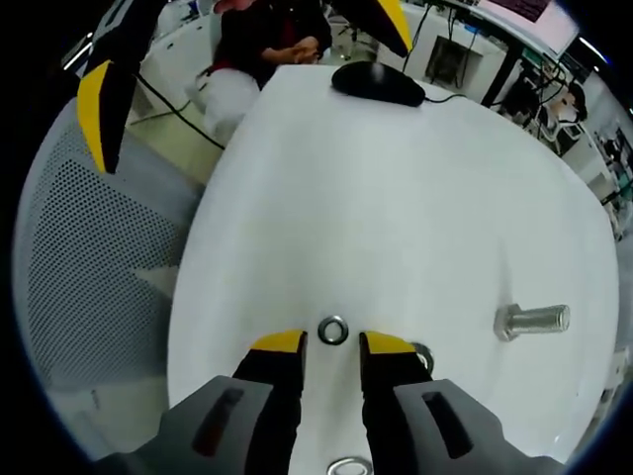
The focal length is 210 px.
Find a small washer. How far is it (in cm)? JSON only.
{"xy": [332, 321], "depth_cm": 12.4}
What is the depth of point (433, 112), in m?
0.190
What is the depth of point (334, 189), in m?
0.153
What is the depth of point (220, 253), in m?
0.139
